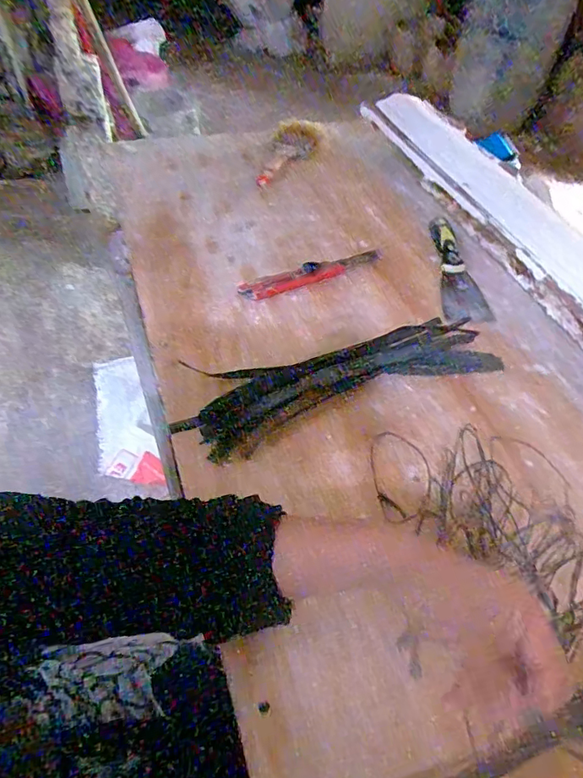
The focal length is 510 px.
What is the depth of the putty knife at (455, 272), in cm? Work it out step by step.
Opposite edges: (431, 220), (480, 322)
True size across the view: about 14.7 cm
Size in pixels = sqrt((480 - 431)^2 + (322 - 220)^2) = 113 px
Depth = focal length * true size / size in pixels = 510 * 14.7 / 113 = 66.3 cm
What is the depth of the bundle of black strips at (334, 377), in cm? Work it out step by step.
Opposite edges: (170, 424), (504, 366)
True size across the view: about 34.4 cm
Size in pixels = sqrt((504 - 170)^2 + (424 - 366)^2) = 339 px
Depth = focal length * true size / size in pixels = 510 * 34.4 / 339 = 51.8 cm
